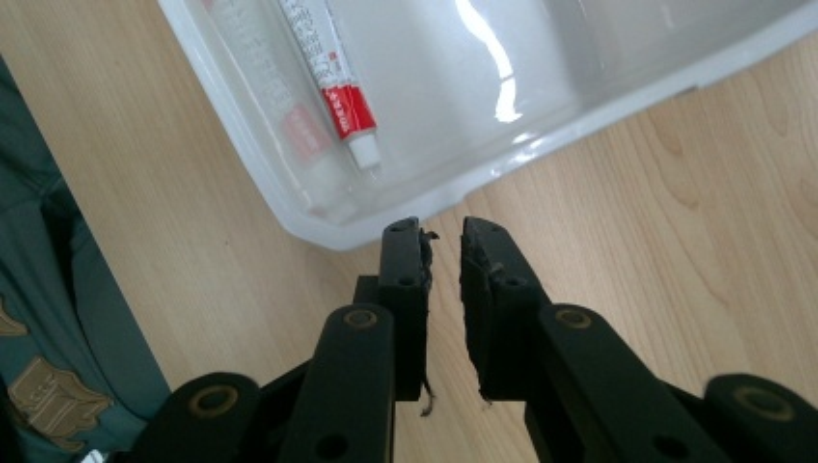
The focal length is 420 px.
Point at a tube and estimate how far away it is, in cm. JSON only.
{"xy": [350, 128], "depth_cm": 22.6}
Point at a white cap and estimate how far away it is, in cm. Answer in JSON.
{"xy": [365, 149], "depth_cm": 23.5}
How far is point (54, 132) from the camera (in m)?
0.253
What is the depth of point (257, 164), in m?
0.123
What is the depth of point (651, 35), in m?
0.230
